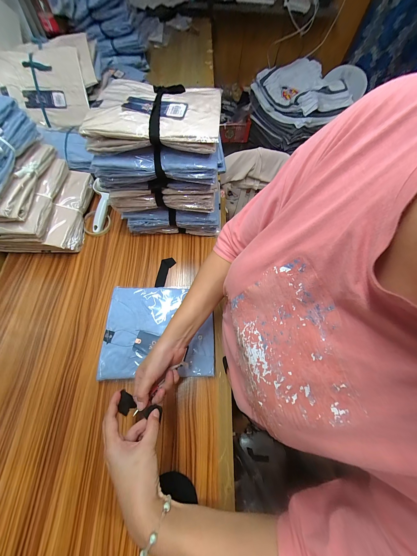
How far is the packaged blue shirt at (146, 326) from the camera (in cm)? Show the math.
Edges: (103, 335), (214, 335)
Real size ≈ 26.7 cm
Size in the image = 214 − 103 = 111 px
Focal length ≈ 200 px
Depth = focal length × real size / size in the image = 200 × 26.7 / 111 = 48.1 cm
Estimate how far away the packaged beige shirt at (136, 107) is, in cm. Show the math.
Edges: (86, 114), (219, 123)
Real size ≈ 26.0 cm
Size in the image = √((219 − 86)² + (123 − 114)²) = 133 px
Depth = focal length × real size / size in the image = 200 × 26.0 / 133 = 39.1 cm
